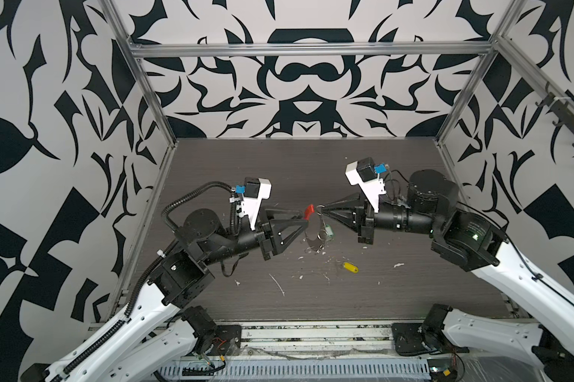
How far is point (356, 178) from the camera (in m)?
0.482
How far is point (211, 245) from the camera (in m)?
0.471
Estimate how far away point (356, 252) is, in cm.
91.0
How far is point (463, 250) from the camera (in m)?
0.431
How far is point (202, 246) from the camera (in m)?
0.465
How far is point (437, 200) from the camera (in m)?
0.433
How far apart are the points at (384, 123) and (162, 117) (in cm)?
93.2
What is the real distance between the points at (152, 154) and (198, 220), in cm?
78.9
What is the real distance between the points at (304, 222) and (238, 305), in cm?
43.6
